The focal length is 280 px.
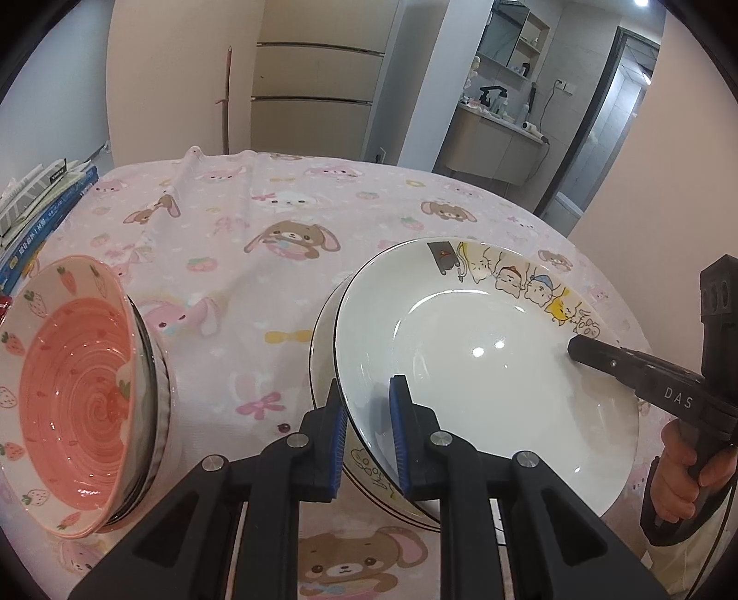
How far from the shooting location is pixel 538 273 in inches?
7.33

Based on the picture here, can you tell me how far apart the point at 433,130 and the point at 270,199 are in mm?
1307

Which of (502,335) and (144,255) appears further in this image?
(144,255)

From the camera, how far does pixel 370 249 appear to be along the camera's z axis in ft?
0.925

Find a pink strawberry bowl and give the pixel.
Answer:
(79, 401)

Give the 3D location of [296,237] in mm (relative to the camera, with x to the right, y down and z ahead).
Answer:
(-69, -72, 264)

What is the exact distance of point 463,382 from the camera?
15.0cm

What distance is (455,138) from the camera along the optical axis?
1.341 metres

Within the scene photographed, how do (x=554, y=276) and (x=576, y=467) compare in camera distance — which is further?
(x=554, y=276)

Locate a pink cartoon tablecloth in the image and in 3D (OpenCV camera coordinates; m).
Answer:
(276, 257), at (-0.081, -0.048, 0.240)

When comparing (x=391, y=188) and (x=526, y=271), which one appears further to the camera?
(x=391, y=188)

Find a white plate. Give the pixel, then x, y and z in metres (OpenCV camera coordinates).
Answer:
(484, 369), at (0.070, 0.034, 0.159)

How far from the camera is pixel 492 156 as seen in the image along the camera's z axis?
1.445 m

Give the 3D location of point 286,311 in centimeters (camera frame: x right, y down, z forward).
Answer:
(-6.2, -0.1, 20.9)

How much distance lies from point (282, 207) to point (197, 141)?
1388mm

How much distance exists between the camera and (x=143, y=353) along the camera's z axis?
7.7cm

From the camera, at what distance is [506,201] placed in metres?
0.505

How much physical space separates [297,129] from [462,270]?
112.7cm

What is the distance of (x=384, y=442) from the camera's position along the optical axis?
0.346ft

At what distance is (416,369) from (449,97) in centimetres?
149.3
